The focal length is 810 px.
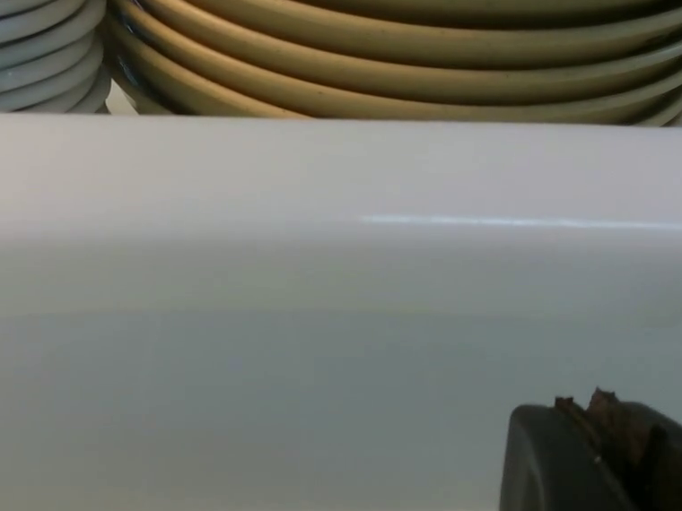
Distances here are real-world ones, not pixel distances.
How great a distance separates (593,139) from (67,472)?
142 millimetres

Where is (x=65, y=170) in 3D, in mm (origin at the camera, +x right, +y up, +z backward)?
(-47, 14, -134)

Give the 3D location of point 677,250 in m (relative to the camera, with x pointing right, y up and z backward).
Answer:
(0.058, 0.001, -0.146)

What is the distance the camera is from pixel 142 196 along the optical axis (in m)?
0.131

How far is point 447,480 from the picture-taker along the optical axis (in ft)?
0.727

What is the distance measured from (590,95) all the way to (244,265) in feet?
0.441

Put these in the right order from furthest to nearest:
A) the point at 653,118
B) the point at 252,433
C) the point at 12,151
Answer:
the point at 653,118 > the point at 252,433 > the point at 12,151

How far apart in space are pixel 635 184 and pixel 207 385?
9.2 centimetres

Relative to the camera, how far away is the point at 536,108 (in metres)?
0.226

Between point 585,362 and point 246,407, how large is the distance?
7.3 centimetres

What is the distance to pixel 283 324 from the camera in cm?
15.3

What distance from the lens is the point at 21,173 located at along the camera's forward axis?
0.434 feet

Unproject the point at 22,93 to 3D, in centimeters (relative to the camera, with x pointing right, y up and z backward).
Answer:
(-8.8, 4.5, -22.0)

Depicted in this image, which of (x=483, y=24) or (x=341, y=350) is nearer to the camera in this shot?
(x=341, y=350)

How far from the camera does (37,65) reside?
0.722 feet

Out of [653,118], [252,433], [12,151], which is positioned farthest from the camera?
[653,118]

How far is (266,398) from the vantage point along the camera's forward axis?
17.6cm

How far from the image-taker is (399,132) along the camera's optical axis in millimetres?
152

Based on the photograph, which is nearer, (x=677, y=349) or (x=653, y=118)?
(x=677, y=349)

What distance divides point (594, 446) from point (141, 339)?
8.6cm

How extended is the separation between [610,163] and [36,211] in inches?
3.98

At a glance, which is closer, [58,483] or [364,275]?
[364,275]

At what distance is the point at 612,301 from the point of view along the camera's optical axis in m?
0.157
